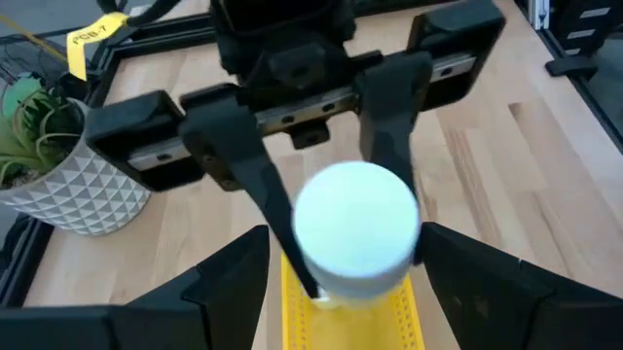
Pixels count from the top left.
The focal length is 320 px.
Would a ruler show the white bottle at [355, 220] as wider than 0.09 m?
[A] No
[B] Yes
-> [A]
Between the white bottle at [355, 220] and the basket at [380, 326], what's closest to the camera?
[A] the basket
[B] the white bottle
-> [B]
